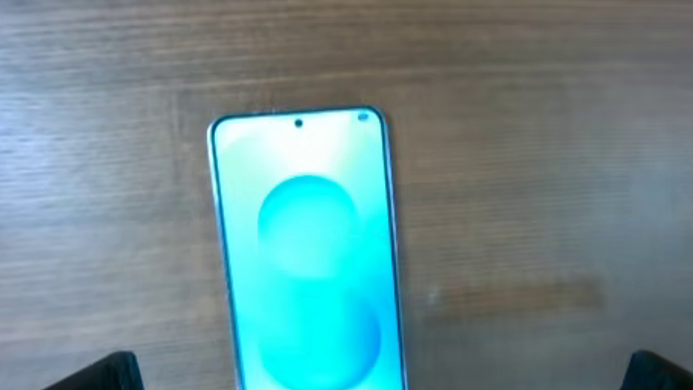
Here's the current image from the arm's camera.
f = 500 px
1. Range to pixel 8,168?
[1] 3.0 centimeters
[2] 5.6 centimeters
[3] 10.5 centimeters
[4] 19.6 centimeters
[4]
2. Is it more than 11 centimeters from the camera to pixel 171,284?
[1] No
[2] Yes
[2]
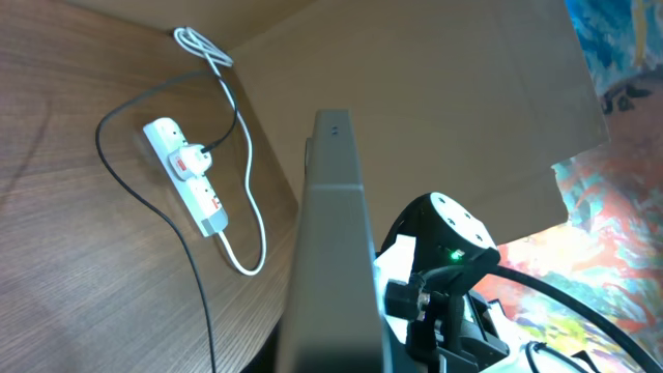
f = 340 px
3. Range to pixel 178,341?
[1] 92.0 centimeters
[2] 43.0 centimeters
[2]
4. Is it more than 39 centimeters from the camera to pixel 442,168?
[1] No
[2] Yes
[2]
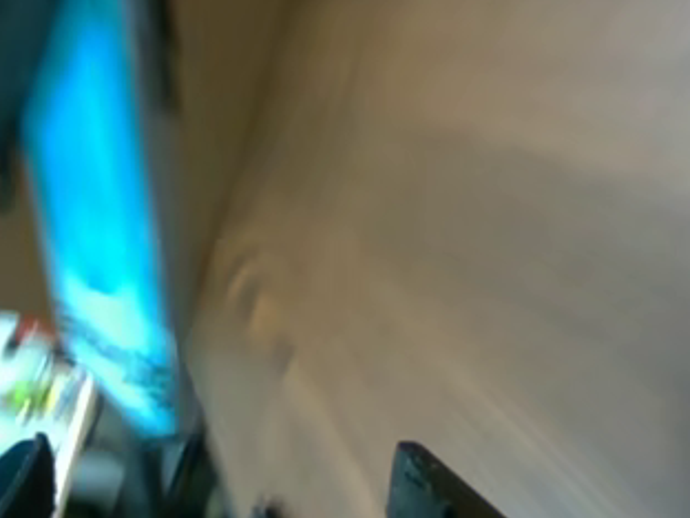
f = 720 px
5. Range to pixel 16,379?
[1] 494.8 centimeters
[2] 1484.0 centimeters
[3] 285.7 centimeters
[4] 856.9 centimeters
[3]
6. Is it more than 70 centimeters from the camera to pixel 547,257?
[1] Yes
[2] No
[2]
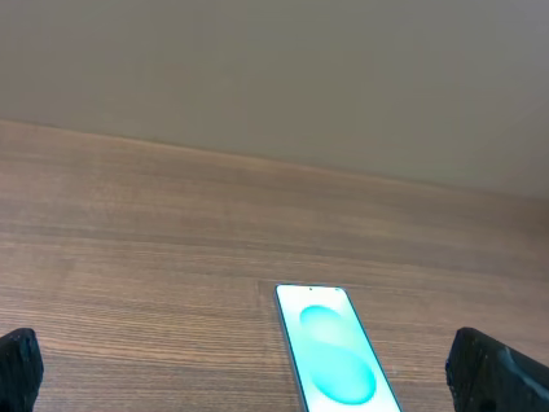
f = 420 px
7. Range to pixel 235,394?
[1] 28.4 centimeters
[2] 51.6 centimeters
[3] 15.6 centimeters
[1]
8. Is it more than 21 centimeters from the camera to pixel 231,386?
[1] Yes
[2] No
[1]
